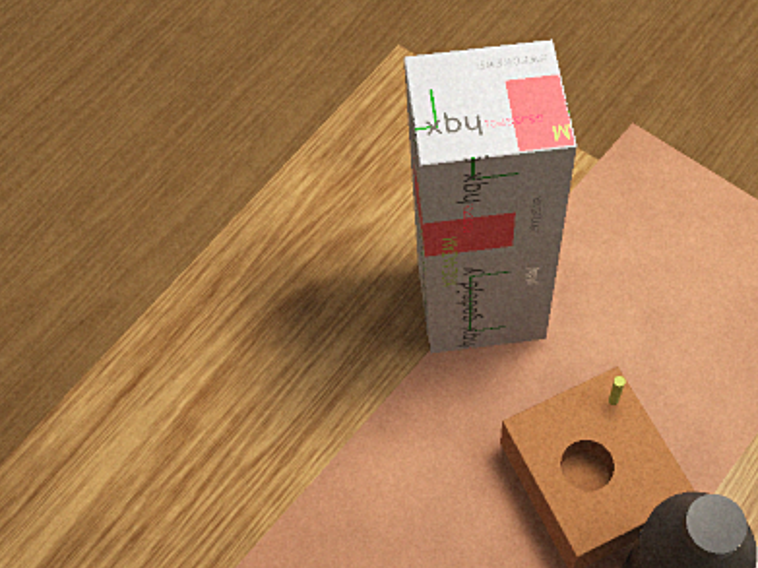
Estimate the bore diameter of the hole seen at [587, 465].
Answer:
33 millimetres.
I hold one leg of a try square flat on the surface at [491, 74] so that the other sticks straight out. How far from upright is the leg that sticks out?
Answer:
0 degrees.
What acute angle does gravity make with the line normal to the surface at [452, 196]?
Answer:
90 degrees.
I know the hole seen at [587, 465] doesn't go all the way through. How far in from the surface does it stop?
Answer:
26 millimetres.
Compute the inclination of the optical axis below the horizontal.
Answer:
62 degrees.
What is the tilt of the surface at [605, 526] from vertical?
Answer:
89 degrees.
